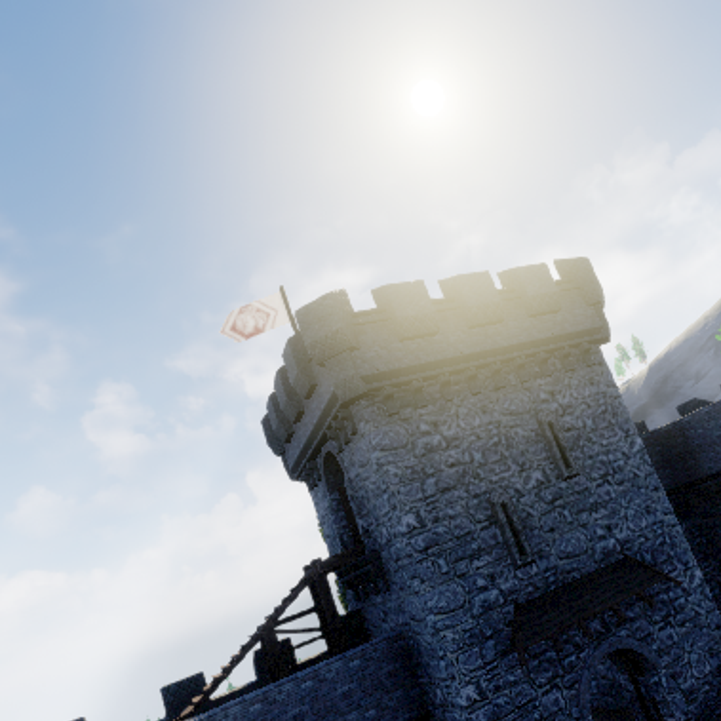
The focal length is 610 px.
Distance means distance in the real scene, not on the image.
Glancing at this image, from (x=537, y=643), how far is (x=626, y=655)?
3752 millimetres

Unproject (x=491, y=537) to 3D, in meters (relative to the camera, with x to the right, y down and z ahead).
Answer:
(4.05, 5.44, 17.79)

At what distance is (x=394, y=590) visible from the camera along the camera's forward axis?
1893 centimetres

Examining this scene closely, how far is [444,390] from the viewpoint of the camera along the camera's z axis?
19.4m

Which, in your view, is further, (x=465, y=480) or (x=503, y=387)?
(x=503, y=387)

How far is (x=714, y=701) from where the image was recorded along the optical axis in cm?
1705

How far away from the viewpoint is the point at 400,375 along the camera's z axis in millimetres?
18970

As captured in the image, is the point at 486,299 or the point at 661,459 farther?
the point at 661,459

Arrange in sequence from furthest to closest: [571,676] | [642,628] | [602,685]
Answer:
1. [602,685]
2. [642,628]
3. [571,676]

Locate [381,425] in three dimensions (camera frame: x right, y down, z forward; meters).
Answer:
(0.75, 2.04, 18.53)

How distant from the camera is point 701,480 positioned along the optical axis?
22890mm

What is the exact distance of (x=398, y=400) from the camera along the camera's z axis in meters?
19.0

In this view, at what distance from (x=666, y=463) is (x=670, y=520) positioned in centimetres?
453

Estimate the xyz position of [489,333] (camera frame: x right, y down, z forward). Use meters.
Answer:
(4.49, -0.83, 20.34)

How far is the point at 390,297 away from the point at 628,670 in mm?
14403

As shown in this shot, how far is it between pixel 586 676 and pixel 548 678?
49.1 inches

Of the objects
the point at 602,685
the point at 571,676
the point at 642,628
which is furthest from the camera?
the point at 602,685

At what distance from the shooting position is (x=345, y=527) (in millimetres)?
23354

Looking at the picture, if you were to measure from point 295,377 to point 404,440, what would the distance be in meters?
4.71

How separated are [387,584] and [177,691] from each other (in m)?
8.02

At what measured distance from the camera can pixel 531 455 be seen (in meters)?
19.3

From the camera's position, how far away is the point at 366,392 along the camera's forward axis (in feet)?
60.4

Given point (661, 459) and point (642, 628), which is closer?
point (642, 628)
